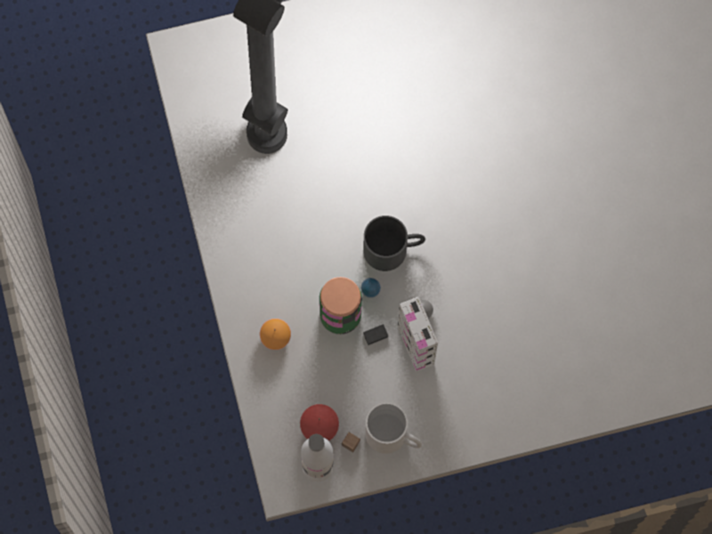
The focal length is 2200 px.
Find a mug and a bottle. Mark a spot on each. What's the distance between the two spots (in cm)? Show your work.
Mug: pixel (388, 429), depth ≈ 427.6 cm
Bottle: pixel (317, 458), depth ≈ 409.1 cm
Difference across the image ≈ 14.1 cm
Depth difference = 427.6 - 409.1 = 18.5 cm
Total distance = √(difference across the image² + depth difference²) = √(14.1² + 18.5²) = 23.3 cm
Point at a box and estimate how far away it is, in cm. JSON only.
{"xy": [417, 334], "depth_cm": 415.6}
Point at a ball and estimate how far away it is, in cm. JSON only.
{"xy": [370, 287], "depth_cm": 432.0}
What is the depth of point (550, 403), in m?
4.296
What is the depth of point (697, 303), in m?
4.356
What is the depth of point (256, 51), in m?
3.973
